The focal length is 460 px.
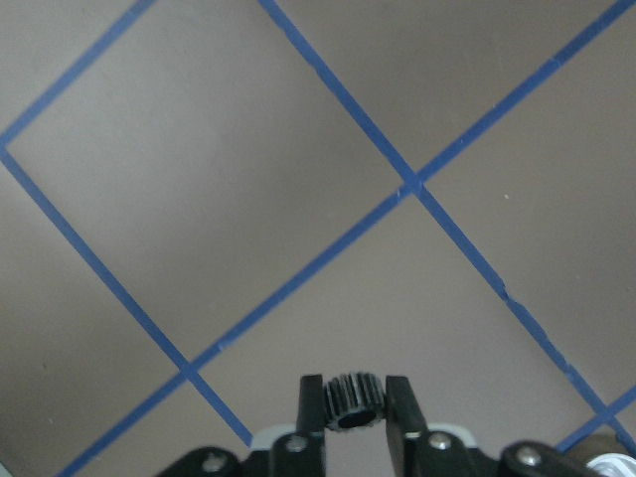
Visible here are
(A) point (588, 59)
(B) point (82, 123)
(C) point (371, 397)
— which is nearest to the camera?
(C) point (371, 397)

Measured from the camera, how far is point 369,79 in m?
0.354

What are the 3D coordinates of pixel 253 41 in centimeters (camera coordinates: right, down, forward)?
(-5.1, -15.3, 35.7)

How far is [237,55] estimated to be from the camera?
1.179 feet

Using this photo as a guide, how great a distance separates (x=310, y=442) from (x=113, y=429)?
0.355m

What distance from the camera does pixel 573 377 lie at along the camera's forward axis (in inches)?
14.43

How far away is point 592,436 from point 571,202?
0.190 meters

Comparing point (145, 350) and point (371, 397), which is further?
point (145, 350)

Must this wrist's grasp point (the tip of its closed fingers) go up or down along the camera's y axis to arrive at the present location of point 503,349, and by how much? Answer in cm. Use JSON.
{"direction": "down", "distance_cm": 3.1}

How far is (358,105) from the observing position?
1.170 feet

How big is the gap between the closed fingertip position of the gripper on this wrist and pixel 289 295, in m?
0.219

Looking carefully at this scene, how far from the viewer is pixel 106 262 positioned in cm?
38.4

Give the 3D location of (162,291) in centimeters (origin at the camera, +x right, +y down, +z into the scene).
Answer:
(-13.1, 4.4, 38.3)

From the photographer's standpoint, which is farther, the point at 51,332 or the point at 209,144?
the point at 51,332

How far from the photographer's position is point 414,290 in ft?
1.208

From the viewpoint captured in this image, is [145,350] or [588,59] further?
[145,350]

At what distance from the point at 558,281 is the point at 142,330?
1.111ft

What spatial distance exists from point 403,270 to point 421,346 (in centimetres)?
6.3

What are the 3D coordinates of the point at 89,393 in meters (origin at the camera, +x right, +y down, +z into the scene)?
(-0.198, 0.133, 0.397)

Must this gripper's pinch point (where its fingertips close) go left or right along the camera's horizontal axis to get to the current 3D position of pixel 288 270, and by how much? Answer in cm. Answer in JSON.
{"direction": "left", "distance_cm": 3.7}

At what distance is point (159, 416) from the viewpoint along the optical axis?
39.4cm

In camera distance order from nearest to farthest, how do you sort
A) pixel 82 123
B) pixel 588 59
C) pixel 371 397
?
pixel 371 397
pixel 588 59
pixel 82 123

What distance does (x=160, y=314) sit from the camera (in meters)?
0.385

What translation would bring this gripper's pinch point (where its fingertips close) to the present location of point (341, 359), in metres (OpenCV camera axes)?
(0.006, 0.041, 0.218)

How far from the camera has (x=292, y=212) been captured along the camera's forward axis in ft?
1.209

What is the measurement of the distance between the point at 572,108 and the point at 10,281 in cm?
47.5

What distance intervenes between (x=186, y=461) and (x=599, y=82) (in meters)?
0.376
